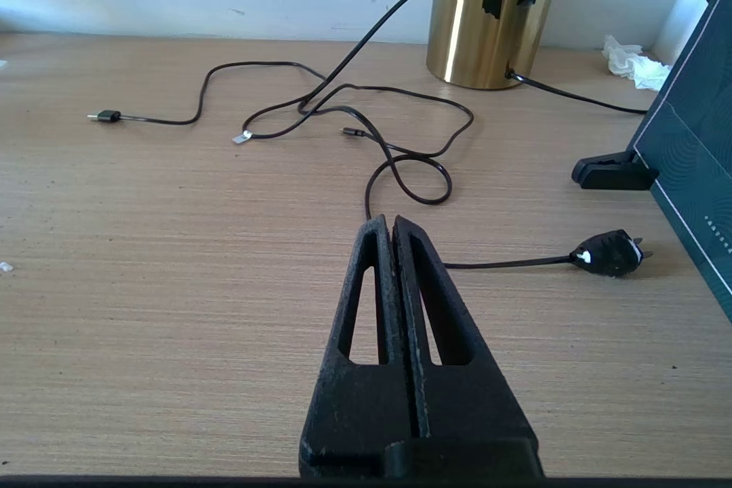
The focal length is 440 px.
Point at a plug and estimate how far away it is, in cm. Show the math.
Location: (609, 255)
Edges: (600, 235), (619, 276)
Span in pixels = √((619 − 600)² + (276 − 235)²) = 45 px
Actual span ≈ 3.2 cm
Distance = focal length × actual span / span in pixels = 440 × 3.2 / 45 = 31.3 cm
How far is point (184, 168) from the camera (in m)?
0.39
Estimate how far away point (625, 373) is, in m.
0.26
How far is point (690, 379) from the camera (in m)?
0.26
